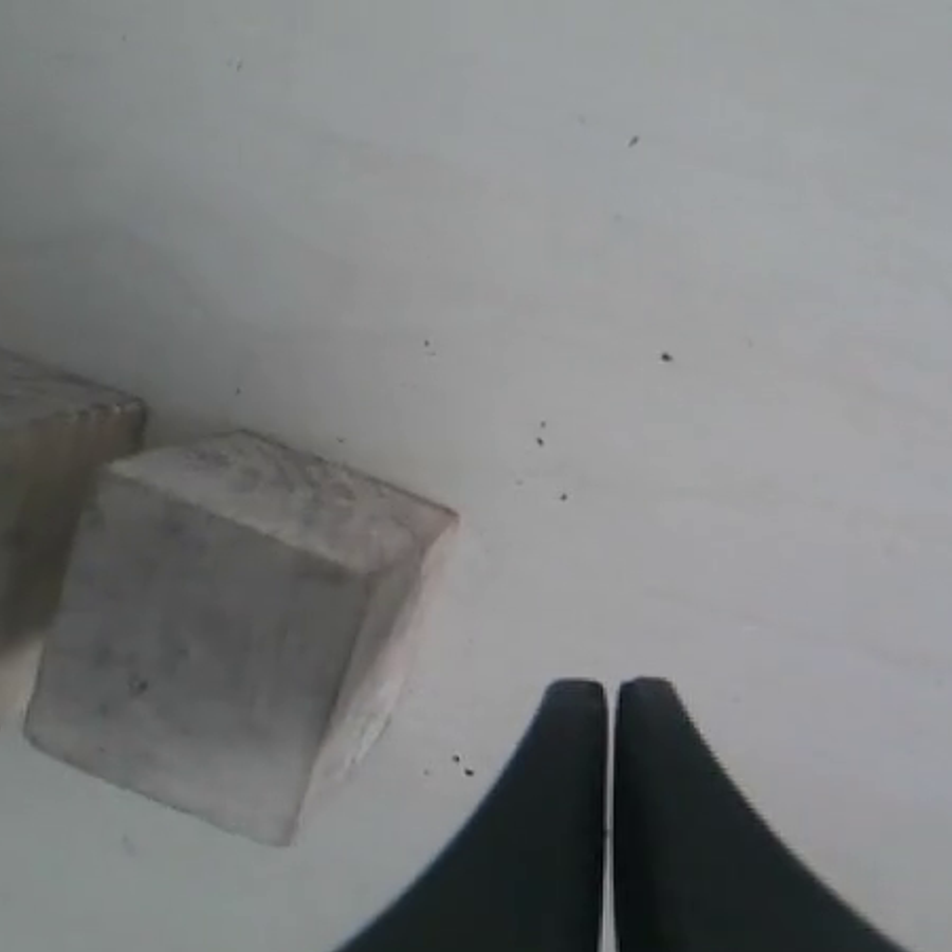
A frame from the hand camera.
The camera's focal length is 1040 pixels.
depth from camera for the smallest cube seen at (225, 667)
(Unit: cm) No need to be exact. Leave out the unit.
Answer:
13
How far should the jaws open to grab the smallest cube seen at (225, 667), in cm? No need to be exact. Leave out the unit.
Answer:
5
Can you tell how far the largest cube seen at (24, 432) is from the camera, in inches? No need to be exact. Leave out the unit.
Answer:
6
